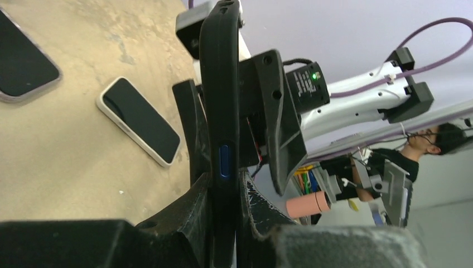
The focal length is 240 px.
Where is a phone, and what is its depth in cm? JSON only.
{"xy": [122, 103], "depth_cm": 35.0}
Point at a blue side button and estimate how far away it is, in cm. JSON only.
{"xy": [223, 148], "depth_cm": 9.4}
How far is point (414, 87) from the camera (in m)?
0.350
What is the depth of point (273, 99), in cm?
19.5
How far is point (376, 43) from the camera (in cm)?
65.3
